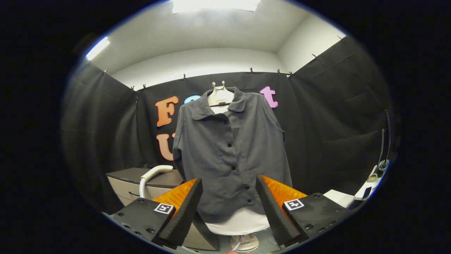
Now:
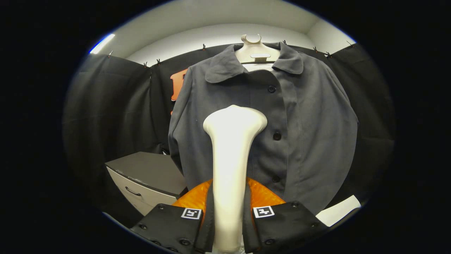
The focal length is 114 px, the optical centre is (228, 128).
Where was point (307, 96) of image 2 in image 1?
[245, 123]
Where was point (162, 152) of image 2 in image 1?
hidden
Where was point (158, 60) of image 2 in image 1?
[144, 86]
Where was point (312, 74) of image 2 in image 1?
[251, 108]
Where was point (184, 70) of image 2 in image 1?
[168, 99]
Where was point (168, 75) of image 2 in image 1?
[153, 101]
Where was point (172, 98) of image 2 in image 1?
[158, 124]
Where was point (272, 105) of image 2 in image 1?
[226, 130]
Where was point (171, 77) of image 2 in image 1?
[156, 104]
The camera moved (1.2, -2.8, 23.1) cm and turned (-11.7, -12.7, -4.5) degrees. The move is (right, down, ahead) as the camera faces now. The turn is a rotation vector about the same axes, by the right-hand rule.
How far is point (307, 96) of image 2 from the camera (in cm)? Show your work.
In image 1: (245, 123)
Lens distortion: too large to triangulate
Depth ≈ 17.3 cm
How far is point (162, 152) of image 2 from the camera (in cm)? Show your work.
In image 1: hidden, so can't triangulate
Depth ≈ 113.5 cm
